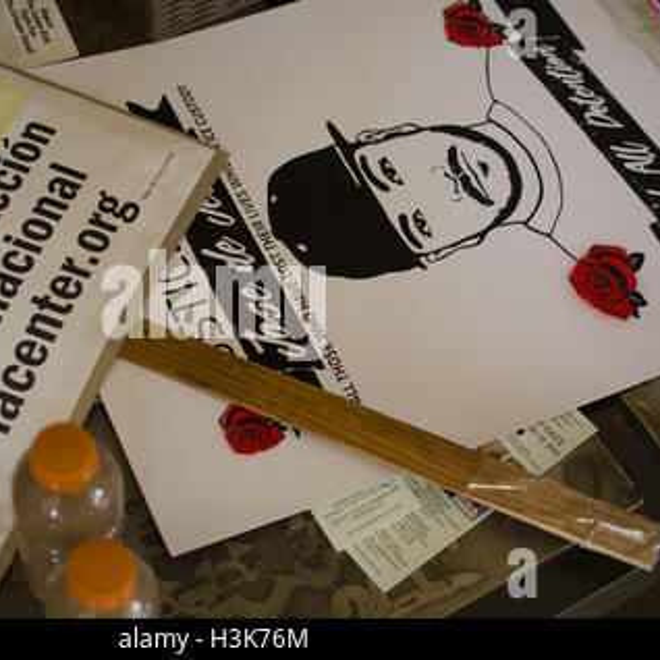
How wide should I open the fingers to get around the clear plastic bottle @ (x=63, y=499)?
About 67mm.
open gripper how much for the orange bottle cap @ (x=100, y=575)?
The orange bottle cap @ (x=100, y=575): about 38mm.
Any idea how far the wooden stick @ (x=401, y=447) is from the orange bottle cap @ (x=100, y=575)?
Roughly 260mm.
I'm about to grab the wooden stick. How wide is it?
The wooden stick: about 29mm.
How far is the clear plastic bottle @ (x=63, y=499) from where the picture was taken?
About 806mm from the camera.
